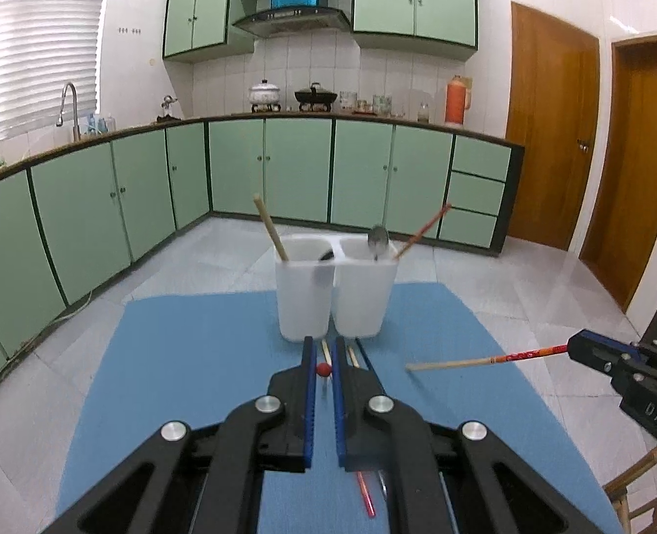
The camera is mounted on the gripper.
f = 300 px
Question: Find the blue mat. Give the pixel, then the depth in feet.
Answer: (184, 359), 1 foot

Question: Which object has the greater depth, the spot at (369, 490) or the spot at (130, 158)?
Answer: The spot at (130, 158).

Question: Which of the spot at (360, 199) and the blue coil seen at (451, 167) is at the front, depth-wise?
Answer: This image doesn't seem to have a blue coil in it.

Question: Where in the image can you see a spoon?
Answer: (378, 241)

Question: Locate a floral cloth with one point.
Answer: I don't see the floral cloth anywhere in the frame.

